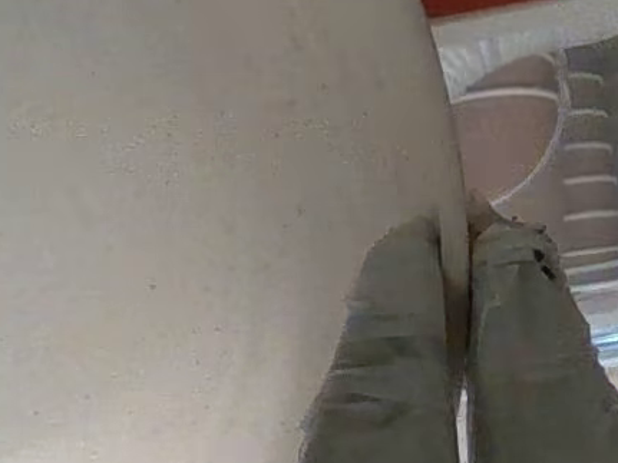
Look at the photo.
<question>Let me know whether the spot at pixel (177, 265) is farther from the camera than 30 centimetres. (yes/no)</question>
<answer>No.</answer>
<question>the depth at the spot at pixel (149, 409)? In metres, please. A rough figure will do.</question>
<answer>Roughly 0.18 metres from the viewpoint.</answer>
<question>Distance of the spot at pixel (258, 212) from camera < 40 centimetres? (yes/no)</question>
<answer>Yes.</answer>
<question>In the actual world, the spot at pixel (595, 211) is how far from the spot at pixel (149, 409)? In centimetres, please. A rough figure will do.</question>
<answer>I'd say 24 centimetres.</answer>
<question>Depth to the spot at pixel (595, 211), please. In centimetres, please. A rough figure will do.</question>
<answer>About 36 centimetres.</answer>
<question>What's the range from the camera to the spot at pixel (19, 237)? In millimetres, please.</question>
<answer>Around 187 millimetres.</answer>
